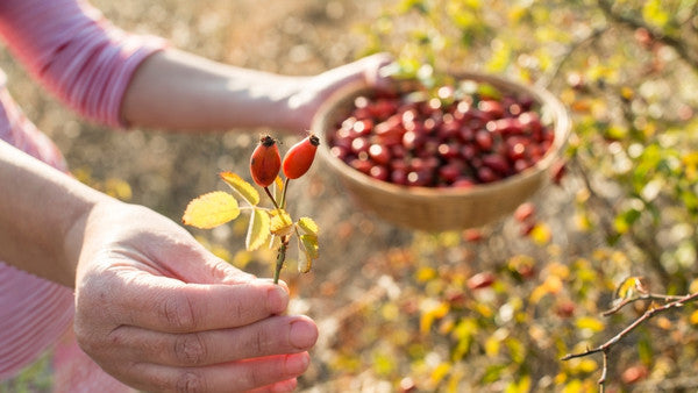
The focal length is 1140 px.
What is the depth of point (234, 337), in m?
0.69
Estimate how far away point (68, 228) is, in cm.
74.8
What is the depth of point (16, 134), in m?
0.89
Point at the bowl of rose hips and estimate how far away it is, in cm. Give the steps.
Position in the image: (443, 148)
Edges: (320, 152), (564, 143)
Apparent size = √((564 − 320)² + (152 − 143)²) = 244 px
Physical size ≈ 23.8 cm
Distance from the camera = focal length × physical size / apparent size = 1140 × 23.8 / 244 = 111.2 cm
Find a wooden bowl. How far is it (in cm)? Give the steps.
Position in the image: (444, 199)
Edges: (333, 173), (561, 152)
Apparent size = √((561 − 333)² + (173 − 152)²) = 229 px
Physical size ≈ 21.3 cm
Distance from the camera = focal length × physical size / apparent size = 1140 × 21.3 / 229 = 106.0 cm
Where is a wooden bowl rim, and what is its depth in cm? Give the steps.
Position in the image: (451, 193)
Edges: (319, 149), (568, 135)
Apparent size = √((568 − 319)² + (149 − 135)²) = 249 px
Physical size ≈ 24.1 cm
Distance from the camera = focal length × physical size / apparent size = 1140 × 24.1 / 249 = 110.3 cm
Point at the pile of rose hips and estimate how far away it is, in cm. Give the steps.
Position in the image: (440, 136)
Edges: (328, 138), (552, 134)
Apparent size = √((552 − 328)² + (138 − 134)²) = 224 px
Physical size ≈ 22.0 cm
Distance from the camera = focal length × physical size / apparent size = 1140 × 22.0 / 224 = 112.0 cm
